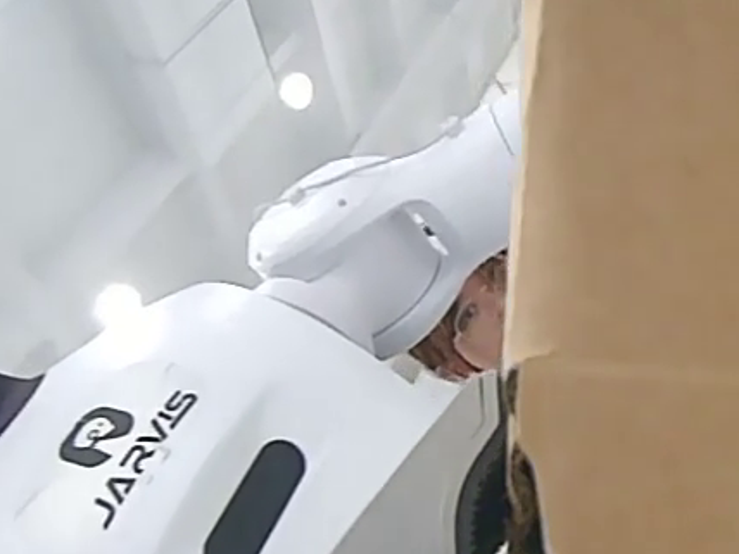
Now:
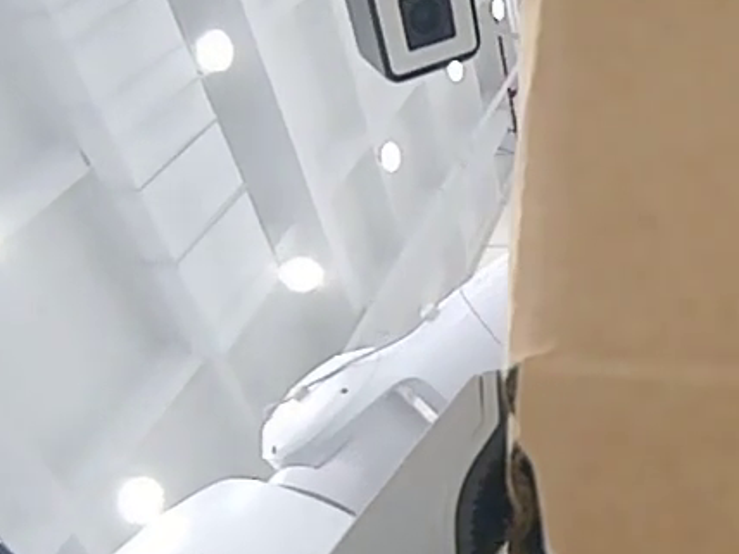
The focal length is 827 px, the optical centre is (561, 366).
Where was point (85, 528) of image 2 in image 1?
[59, 333]
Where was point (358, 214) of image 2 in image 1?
[360, 32]
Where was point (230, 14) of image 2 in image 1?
out of view
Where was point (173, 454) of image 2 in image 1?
[154, 265]
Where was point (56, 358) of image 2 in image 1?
[35, 151]
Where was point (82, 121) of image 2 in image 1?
out of view
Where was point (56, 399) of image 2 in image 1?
[34, 194]
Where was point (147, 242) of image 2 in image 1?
[136, 36]
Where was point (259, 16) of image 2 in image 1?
out of view
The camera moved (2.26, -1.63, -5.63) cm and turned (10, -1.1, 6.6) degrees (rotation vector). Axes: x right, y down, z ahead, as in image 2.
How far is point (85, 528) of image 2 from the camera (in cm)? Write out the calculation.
In image 1: (59, 333)
Lens distortion: too large to triangulate
Estimated depth ≈ 422.6 cm
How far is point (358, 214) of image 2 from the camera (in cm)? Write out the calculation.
In image 1: (360, 32)
Lens distortion: small
With the camera's turn undone = (360, 32) rotated by (-10, 1.1, -6.6) degrees = (359, 214)
Parallax in x = 359 − 358 = 1 px, too small to triangulate
Estimated depth ≈ 562.1 cm
